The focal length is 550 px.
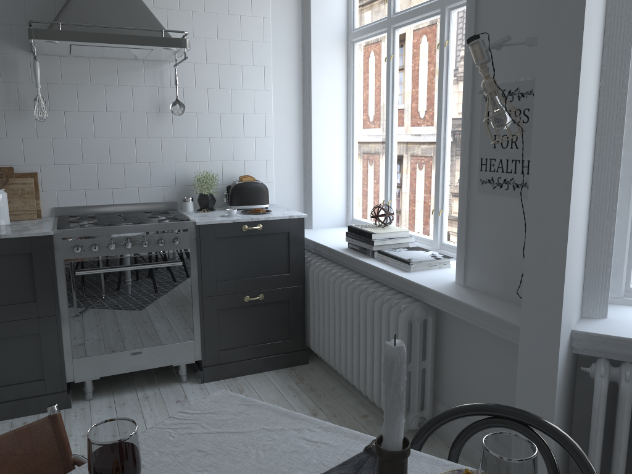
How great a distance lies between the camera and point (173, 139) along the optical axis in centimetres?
376

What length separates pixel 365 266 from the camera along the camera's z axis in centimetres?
315

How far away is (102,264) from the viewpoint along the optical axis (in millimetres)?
3114

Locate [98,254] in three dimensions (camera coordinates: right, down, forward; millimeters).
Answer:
(-1232, 100, 3101)

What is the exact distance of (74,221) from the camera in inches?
130

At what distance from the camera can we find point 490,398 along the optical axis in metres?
2.46

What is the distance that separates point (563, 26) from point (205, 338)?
2.61m

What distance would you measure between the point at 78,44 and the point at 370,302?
2.12m

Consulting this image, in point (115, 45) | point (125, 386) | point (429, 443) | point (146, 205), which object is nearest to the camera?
point (429, 443)

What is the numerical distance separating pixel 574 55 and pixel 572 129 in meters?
0.22

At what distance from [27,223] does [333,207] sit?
2.10 m

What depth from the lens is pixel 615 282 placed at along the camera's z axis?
226cm

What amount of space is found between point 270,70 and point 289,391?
2.24m

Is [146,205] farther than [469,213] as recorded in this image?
Yes

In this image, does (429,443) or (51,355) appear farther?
(51,355)

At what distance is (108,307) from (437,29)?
2.48 meters

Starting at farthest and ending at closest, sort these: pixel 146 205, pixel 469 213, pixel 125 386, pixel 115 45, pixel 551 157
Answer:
pixel 146 205 → pixel 125 386 → pixel 115 45 → pixel 469 213 → pixel 551 157

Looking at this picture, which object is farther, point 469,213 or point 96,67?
point 96,67

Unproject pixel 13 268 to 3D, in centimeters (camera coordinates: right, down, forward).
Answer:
(-162, 17, 294)

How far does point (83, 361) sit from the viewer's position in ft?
10.3

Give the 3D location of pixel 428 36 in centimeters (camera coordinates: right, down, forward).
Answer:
(67, -119, 325)

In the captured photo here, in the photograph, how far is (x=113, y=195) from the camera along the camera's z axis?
12.0ft

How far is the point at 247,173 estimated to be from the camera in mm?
4009
